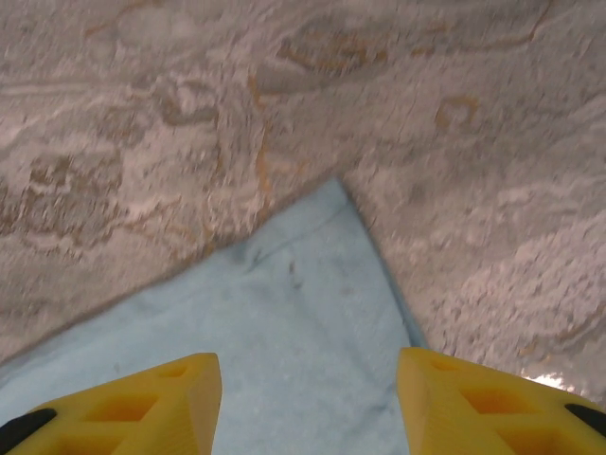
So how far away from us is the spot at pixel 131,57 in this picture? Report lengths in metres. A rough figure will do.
around 0.15 metres
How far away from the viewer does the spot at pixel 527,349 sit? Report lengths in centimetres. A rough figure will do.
around 14 centimetres
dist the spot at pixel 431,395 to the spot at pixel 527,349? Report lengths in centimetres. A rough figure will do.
around 9 centimetres
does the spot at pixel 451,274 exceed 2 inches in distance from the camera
yep
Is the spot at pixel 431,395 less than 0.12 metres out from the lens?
yep
